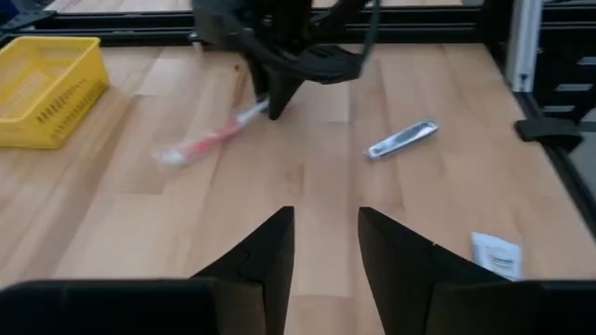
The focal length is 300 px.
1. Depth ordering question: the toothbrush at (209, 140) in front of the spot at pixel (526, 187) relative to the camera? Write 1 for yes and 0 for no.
0
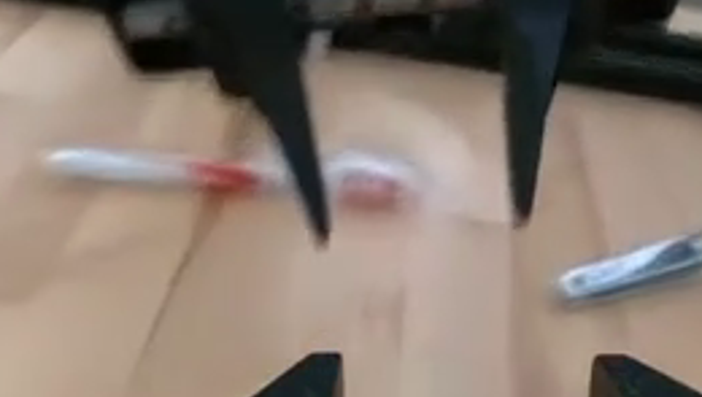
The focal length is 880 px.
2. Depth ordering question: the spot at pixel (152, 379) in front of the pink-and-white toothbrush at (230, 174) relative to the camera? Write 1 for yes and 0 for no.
1
